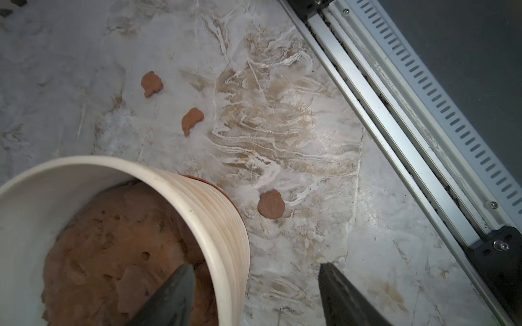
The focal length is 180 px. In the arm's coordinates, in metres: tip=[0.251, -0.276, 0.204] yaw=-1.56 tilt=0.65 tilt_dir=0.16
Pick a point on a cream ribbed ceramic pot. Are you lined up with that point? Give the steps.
Cream ribbed ceramic pot: at (44, 196)
Spot straight below the gripper: (271, 228)
Error right in the image: about -0.171 m
Error up in the image: about 0.040 m
Image right, in the arm's axes = (cos(yaw), sin(yaw)) = (cos(-1.56), sin(-1.56)) = (0.011, -1.000)
Image up, in the arm's axes = (-sin(yaw), cos(yaw)) = (1.000, 0.011)
Move = error right * image right + error up * image up = -0.171 * (0.011, -1.000) + 0.040 * (1.000, 0.011) = (0.038, 0.171) m
Goal = tip + move = (0.251, -0.276) + (0.038, 0.171) = (0.289, -0.105) m
Distance to move = sqrt(0.038^2 + 0.171^2) = 0.175 m
Lined up (within 0.02 m)? 0.175 >= 0.02, so no
